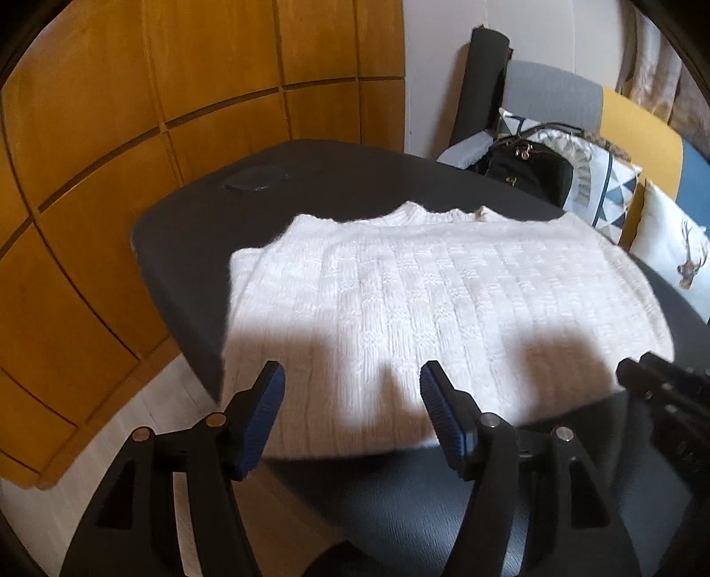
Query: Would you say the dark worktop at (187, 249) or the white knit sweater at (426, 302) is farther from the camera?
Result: The dark worktop lies farther out.
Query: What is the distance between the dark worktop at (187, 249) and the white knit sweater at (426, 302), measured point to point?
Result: That's roughly 0.309 meters.
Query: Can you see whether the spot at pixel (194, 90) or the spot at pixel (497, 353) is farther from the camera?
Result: I'd go with the spot at pixel (194, 90).
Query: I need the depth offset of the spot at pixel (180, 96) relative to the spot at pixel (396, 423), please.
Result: by 0.256 meters
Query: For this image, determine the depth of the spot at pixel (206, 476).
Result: The camera is 0.051 meters from the spot at pixel (206, 476).
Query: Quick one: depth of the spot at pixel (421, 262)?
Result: 0.227 meters or so.
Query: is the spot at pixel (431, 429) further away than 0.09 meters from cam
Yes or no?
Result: yes
